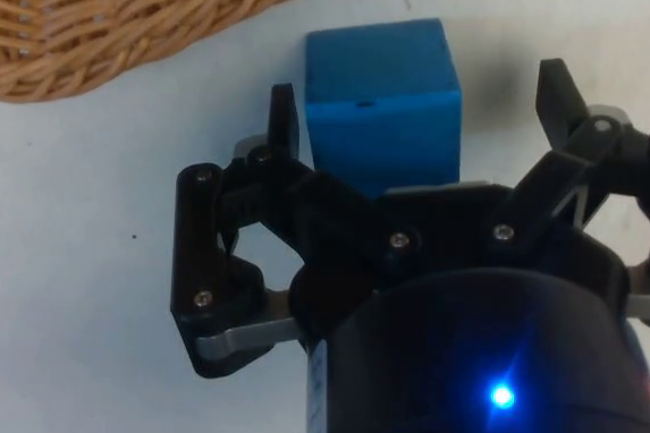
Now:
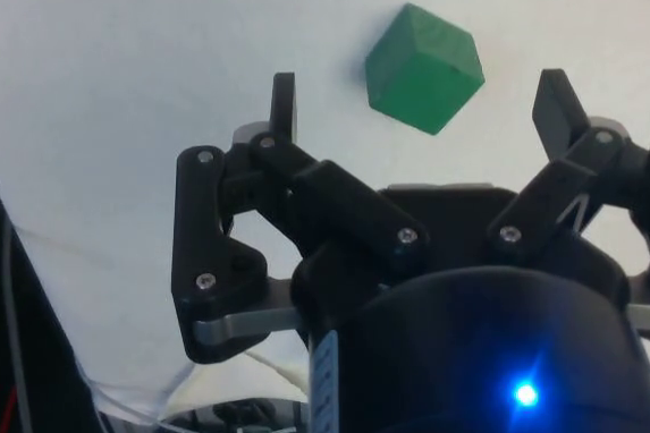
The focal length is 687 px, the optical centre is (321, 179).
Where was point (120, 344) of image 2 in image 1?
out of view
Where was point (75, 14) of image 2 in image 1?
[96, 383]
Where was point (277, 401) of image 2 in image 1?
out of view
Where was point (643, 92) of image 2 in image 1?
out of view
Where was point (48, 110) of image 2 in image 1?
out of view
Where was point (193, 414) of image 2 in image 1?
out of view
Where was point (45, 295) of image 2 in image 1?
out of view
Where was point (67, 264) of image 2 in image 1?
out of view
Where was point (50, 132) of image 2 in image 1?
out of view
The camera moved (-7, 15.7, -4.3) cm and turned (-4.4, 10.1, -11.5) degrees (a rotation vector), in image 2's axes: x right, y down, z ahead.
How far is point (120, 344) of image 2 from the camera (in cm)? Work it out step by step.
Same point in image 1: out of view, so can't triangulate
Depth by eye ≈ 69.9 cm
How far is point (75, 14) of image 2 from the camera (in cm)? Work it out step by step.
Same point in image 1: (96, 383)
Lens distortion: small
With the camera's turn undone = (96, 383) rotated by (4.4, -10.1, 11.5) degrees = (-76, 277)
Parallax in y = 277 - 14 = 263 px
Pixels from centre = 277 - 179 = 98 px
Depth = (focal length × move down - pixels from centre × move ahead) / parallax = (687 × 15.7 - 98 × (-4.3)) / 263 = (10785.9 - (-421.4)) / 263 = 11207.3 / 263 = 42.6 cm
